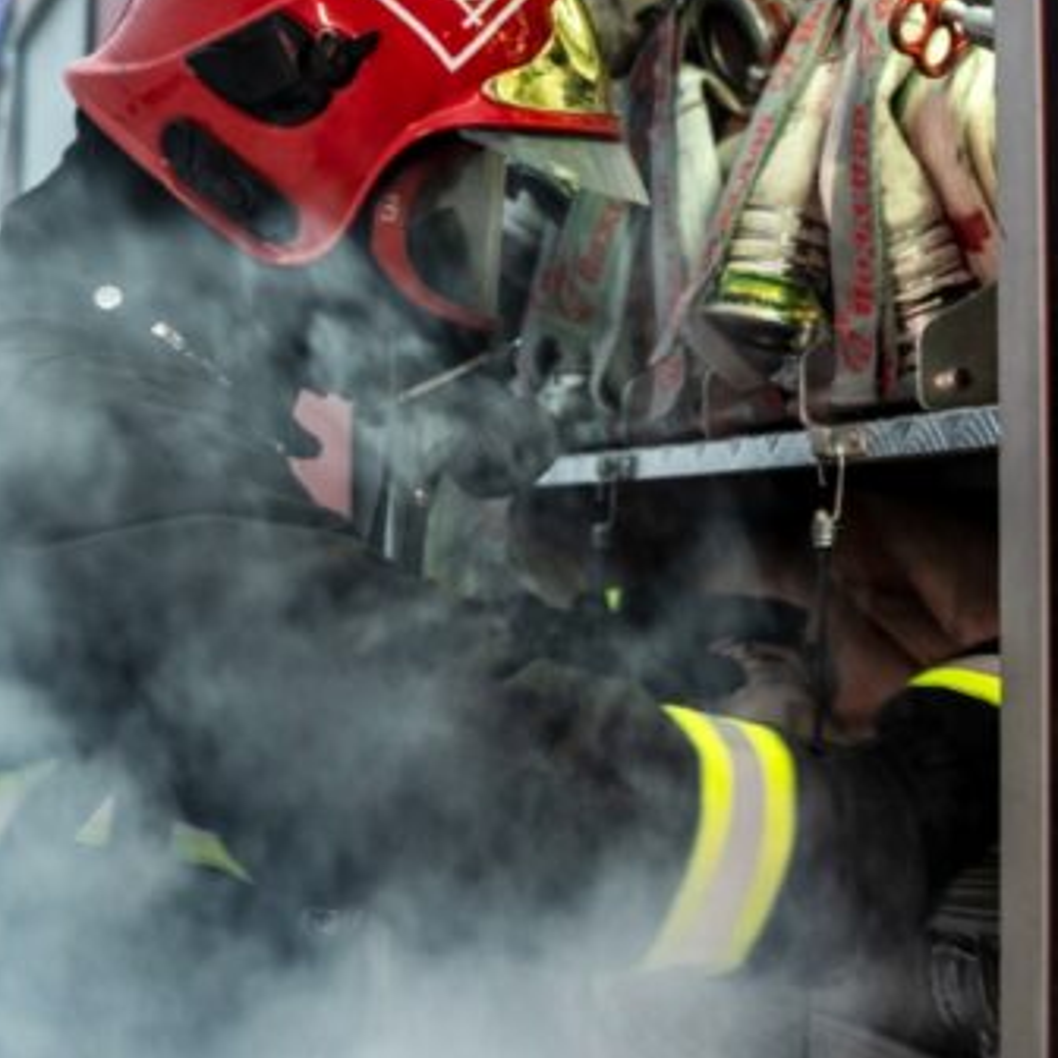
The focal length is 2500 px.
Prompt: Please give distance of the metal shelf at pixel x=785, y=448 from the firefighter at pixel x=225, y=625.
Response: Approx. 0.48 m.

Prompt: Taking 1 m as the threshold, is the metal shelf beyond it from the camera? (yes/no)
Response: Yes.

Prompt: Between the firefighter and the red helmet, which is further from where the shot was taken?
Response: The red helmet.

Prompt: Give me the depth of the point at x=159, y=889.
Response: Approx. 1.43 m.

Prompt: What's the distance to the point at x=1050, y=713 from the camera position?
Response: Approx. 1.08 m.

